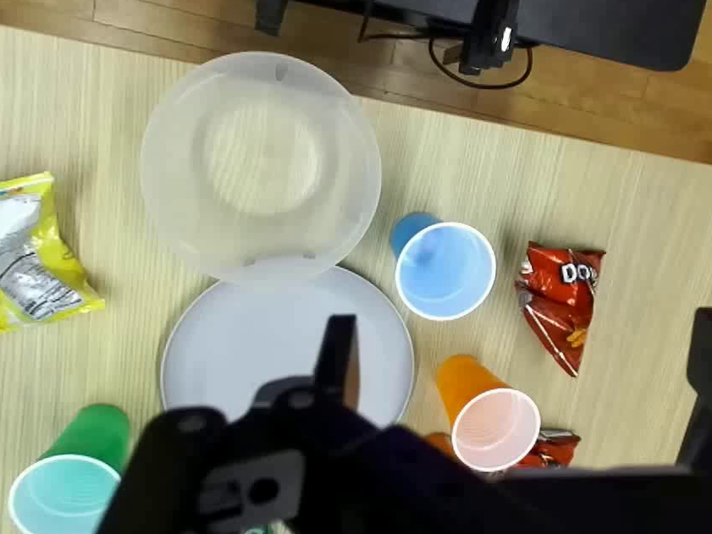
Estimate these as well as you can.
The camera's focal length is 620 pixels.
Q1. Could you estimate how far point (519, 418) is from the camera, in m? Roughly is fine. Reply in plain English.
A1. It's 0.64 meters away.

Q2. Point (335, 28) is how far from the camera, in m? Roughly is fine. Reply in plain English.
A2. 1.31 meters from the camera.

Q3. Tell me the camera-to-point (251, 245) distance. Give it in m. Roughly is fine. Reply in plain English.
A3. 0.62 meters or so.

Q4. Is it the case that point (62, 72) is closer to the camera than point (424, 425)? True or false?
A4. True.

